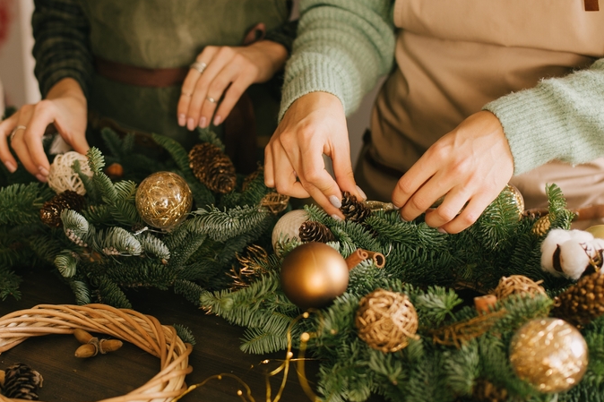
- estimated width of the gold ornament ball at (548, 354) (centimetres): 7.7
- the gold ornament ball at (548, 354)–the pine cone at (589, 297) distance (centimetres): 10.3
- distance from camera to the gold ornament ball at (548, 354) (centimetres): 78.1
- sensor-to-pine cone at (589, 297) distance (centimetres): 84.5
